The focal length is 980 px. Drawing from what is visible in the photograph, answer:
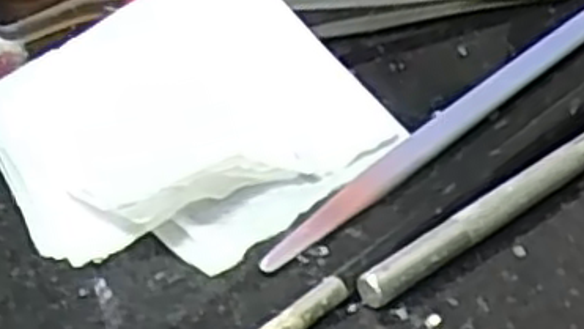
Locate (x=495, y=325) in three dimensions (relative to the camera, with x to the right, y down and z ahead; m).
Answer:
(0.042, 0.033, 0.206)

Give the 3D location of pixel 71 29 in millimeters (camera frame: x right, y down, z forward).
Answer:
(-72, -44, 322)

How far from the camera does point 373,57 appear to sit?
0.986 feet

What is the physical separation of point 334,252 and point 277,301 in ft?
0.064

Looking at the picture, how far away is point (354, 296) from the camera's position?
213 mm

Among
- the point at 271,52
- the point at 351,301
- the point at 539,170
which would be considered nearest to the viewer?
the point at 351,301

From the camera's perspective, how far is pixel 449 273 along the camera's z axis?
0.716ft

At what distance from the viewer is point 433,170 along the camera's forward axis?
24.9 centimetres

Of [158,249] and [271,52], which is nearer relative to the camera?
[158,249]

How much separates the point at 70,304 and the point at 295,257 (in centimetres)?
5.2

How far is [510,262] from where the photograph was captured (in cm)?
22.1

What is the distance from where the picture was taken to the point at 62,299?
22.1 cm

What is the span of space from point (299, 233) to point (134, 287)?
40mm

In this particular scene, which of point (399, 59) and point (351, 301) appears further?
point (399, 59)

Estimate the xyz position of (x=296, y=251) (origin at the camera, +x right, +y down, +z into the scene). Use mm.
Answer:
(1, 20, 227)

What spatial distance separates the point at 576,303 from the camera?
0.209m

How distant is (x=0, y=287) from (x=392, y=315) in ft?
0.296

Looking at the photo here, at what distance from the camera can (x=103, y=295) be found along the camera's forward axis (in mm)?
221

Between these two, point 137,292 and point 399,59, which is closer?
point 137,292

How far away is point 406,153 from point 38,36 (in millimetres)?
133

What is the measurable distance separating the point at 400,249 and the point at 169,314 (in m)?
0.053

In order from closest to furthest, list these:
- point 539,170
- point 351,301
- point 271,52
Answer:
point 351,301, point 539,170, point 271,52

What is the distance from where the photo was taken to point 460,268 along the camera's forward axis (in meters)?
0.220
